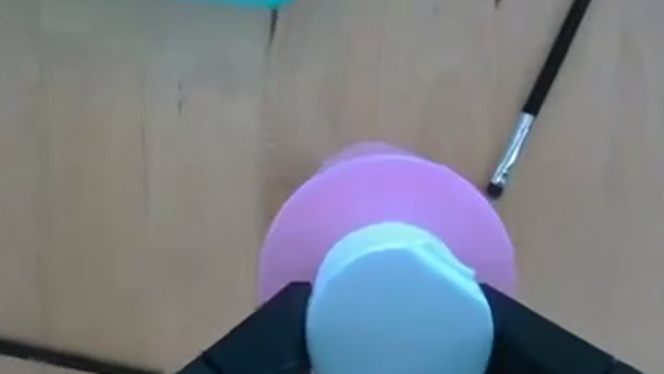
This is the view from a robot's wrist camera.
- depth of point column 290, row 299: 3.8in
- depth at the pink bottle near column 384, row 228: 3.6in
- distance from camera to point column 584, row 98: 9.0in
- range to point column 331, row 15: 9.1in
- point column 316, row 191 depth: 4.3in
